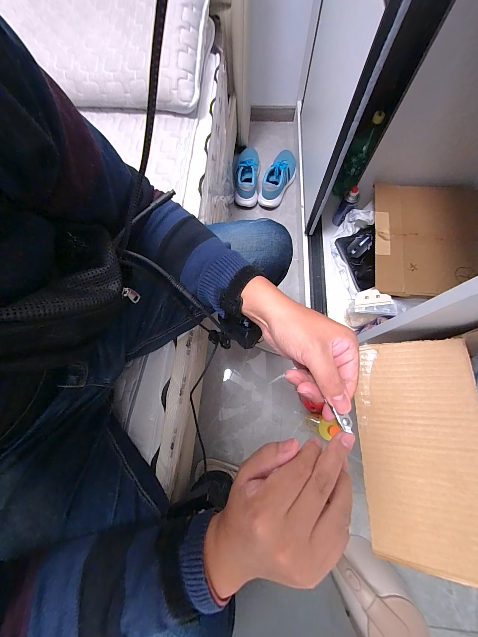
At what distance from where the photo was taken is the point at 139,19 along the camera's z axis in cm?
64.7

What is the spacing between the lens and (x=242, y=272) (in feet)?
1.04

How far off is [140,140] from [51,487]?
75.9cm

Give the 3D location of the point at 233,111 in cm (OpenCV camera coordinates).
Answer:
(-2.0, -82.4, 100.0)

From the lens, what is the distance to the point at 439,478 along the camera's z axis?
0.906ft

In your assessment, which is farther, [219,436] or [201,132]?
[219,436]

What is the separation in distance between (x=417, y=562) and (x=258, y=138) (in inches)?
66.59

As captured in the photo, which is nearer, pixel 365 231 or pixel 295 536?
pixel 295 536

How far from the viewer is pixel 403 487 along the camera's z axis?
288mm

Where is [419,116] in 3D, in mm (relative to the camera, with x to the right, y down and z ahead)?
(485, -542, 674)

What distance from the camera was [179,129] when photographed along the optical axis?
65.9 centimetres

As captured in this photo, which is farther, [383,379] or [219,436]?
[219,436]

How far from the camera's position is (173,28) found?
629 mm

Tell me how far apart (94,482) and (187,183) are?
61.8cm

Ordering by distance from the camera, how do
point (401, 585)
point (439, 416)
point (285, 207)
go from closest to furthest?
point (439, 416) < point (401, 585) < point (285, 207)

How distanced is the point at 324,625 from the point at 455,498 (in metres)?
0.67

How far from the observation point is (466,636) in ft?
2.37

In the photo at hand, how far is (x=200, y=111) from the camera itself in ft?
2.15

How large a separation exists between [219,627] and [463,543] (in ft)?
0.95

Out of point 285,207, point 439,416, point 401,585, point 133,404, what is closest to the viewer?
point 439,416

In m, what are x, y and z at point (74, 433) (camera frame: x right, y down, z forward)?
(-0.250, 0.174, 0.381)

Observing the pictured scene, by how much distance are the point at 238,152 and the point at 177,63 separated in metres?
0.73

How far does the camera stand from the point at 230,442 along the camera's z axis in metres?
0.87
